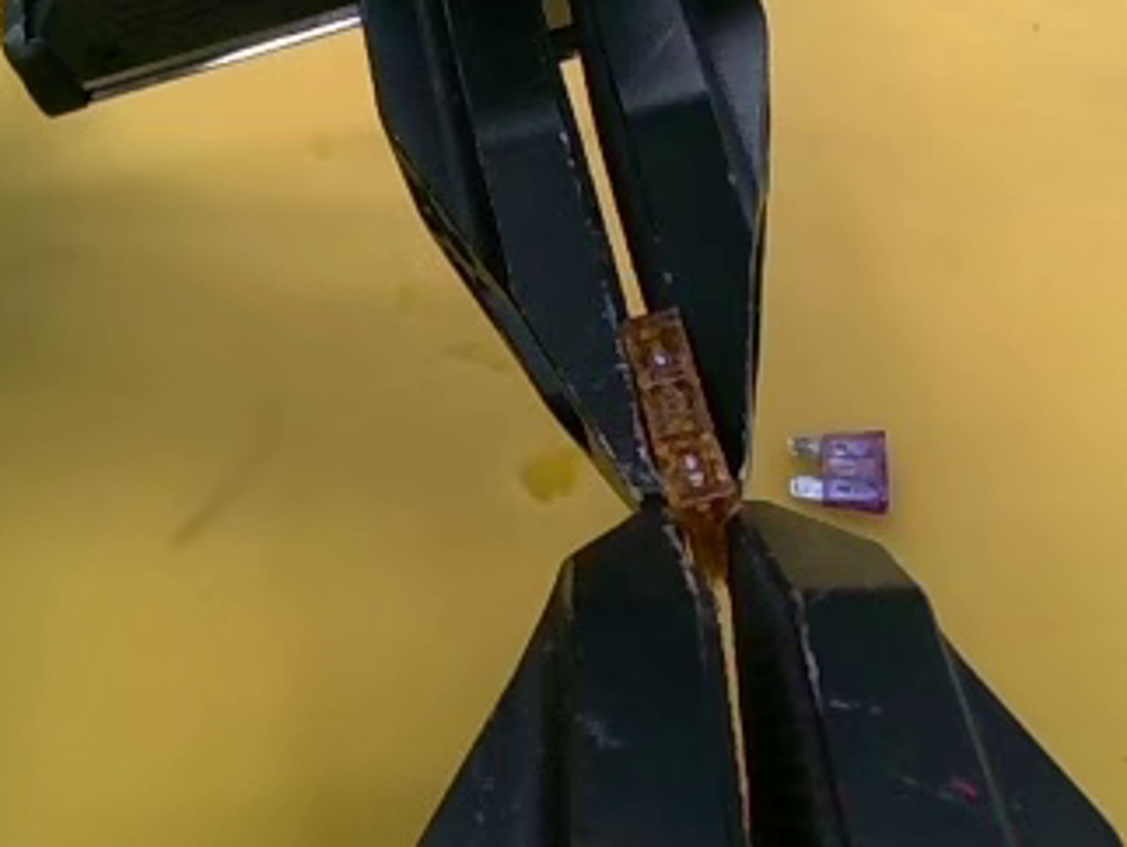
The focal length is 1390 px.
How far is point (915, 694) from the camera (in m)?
0.072
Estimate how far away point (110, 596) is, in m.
0.226
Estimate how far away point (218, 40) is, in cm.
15.8
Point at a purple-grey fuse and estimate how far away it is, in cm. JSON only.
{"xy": [848, 470], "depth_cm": 26.1}
